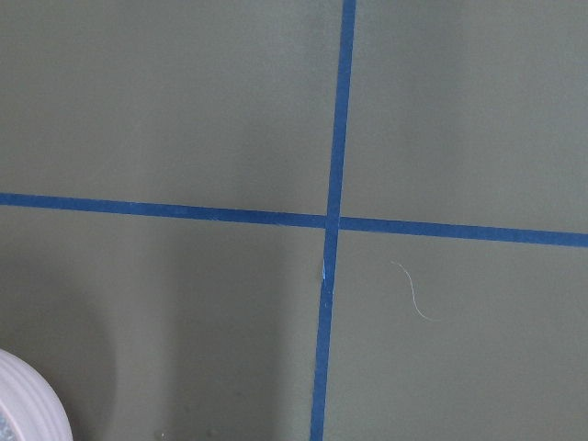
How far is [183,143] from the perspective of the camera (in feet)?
1.119

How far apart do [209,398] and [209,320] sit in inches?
2.41

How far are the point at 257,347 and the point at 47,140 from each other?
0.241 metres

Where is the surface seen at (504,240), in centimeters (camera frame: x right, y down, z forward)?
(15.9, 1.6, 32.3)

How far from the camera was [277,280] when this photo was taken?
0.334 m

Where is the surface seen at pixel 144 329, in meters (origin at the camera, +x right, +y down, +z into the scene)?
(-0.120, 0.088, 0.340)

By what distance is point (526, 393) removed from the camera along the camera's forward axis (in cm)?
31.9

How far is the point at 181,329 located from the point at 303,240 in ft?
0.395

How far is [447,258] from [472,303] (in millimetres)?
39

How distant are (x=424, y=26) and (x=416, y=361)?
0.259 m

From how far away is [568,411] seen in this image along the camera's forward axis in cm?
31.7

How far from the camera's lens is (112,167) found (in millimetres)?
345

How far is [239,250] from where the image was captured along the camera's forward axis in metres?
0.336

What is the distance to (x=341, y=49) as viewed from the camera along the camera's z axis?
0.334 metres

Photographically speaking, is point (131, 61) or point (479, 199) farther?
point (131, 61)

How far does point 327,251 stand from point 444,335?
10.9 centimetres

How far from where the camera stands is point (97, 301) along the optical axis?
34.3 centimetres

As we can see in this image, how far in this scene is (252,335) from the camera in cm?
33.4

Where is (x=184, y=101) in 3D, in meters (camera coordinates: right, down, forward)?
(-0.089, -0.095, 0.342)

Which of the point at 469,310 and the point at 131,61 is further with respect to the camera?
the point at 131,61
